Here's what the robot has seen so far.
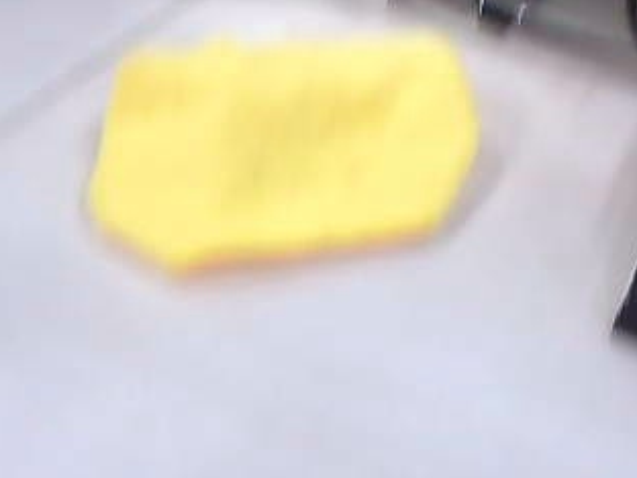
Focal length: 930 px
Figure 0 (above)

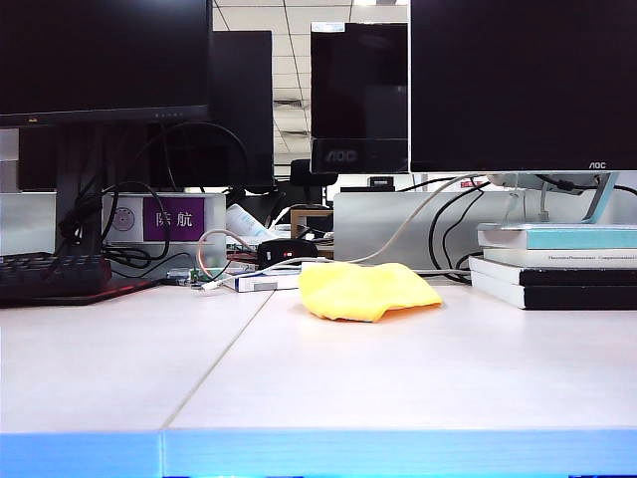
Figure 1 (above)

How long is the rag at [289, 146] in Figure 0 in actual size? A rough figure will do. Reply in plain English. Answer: Roughly 20 cm at its longest.
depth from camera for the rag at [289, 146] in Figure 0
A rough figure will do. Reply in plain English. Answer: About 46 cm from the camera.
